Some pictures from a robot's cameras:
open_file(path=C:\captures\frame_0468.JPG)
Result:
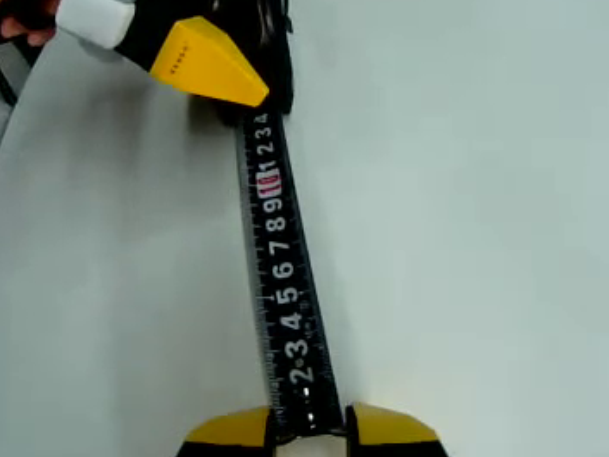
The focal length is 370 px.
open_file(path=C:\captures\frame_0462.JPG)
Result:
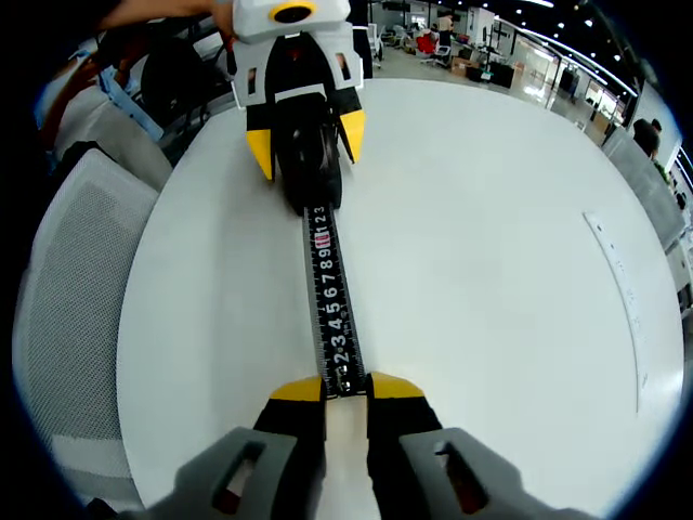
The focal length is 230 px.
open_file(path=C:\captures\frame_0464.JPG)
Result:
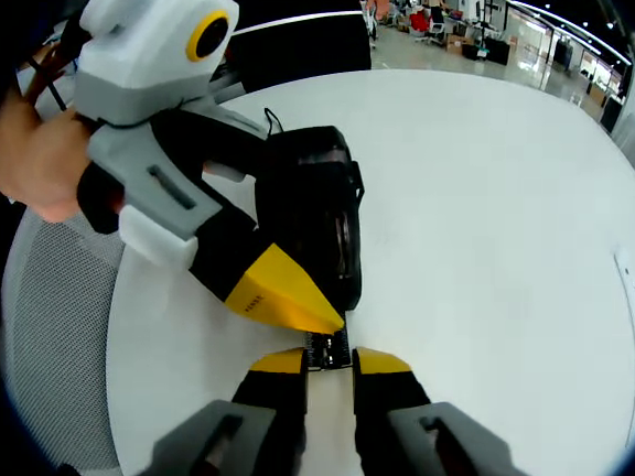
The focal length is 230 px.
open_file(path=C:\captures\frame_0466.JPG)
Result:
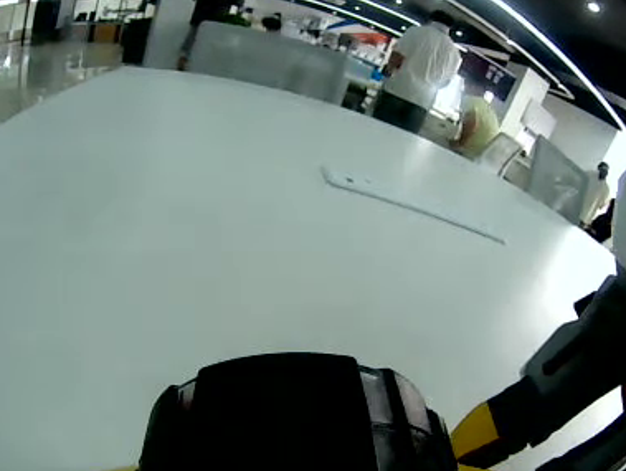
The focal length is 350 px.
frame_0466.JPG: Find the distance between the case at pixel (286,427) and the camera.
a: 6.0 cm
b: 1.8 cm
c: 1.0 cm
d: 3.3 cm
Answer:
a: 6.0 cm
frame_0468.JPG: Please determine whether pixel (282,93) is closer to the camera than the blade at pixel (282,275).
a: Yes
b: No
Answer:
b: No
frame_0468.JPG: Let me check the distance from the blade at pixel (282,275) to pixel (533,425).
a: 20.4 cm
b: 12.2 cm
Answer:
b: 12.2 cm
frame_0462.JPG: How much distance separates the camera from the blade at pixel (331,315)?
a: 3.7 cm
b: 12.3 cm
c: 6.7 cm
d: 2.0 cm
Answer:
b: 12.3 cm
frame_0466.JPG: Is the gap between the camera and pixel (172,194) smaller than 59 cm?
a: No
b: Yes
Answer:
b: Yes
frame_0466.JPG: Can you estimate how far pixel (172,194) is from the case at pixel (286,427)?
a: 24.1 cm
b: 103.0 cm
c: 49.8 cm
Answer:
a: 24.1 cm
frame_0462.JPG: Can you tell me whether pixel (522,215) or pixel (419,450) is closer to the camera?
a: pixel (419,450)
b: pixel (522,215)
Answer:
a: pixel (419,450)
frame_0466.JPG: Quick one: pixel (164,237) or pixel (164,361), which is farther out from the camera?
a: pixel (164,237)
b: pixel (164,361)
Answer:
a: pixel (164,237)
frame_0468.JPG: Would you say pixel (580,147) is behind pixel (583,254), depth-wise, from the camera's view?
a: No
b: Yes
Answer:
b: Yes
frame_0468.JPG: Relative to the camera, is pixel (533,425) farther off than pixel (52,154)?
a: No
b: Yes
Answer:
a: No
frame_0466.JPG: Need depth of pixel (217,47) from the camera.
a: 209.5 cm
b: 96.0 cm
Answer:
b: 96.0 cm
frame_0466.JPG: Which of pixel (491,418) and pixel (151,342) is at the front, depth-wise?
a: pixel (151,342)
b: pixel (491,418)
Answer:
b: pixel (491,418)
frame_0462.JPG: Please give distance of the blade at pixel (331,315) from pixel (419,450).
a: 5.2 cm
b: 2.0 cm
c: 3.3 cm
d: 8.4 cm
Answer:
d: 8.4 cm
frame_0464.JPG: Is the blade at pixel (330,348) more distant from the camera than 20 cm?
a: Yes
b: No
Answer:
b: No
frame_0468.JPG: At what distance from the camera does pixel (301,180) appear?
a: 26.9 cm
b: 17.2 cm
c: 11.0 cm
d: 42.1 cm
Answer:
b: 17.2 cm
